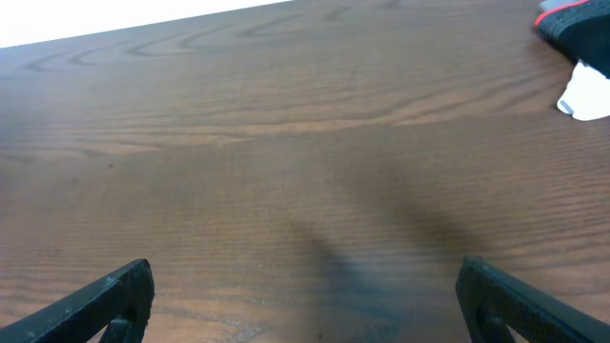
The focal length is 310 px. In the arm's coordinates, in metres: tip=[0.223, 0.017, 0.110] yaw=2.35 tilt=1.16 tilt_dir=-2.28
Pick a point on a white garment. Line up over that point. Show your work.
White garment: pixel (583, 103)
Where the gripper would land: below the picture
Gap right in the picture ≈ 0.235 m
Gap up in the picture ≈ 0.192 m
Picture right, in the arm's axes = (cos(yaw), sin(yaw)) = (cos(2.35), sin(2.35)) = (-0.703, 0.711)
Picture up, in the arm's axes = (-sin(yaw), cos(yaw)) = (-0.711, -0.703)
Move = gap right × picture right + gap up × picture up = 0.235 × (-0.703, 0.711) + 0.192 × (-0.711, -0.703) = (-0.302, 0.032) m
Target = tip + move = (0.223, 0.017) + (-0.302, 0.032) = (-0.079, 0.049) m
Distance to move = √((-0.302)² + 0.032²) = 0.304 m
Lined up to begin with (within 0.02 m)? 0.304 ≥ 0.02, so no
